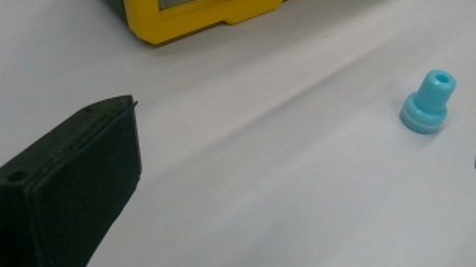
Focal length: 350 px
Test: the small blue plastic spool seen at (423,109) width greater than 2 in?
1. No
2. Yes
1. No
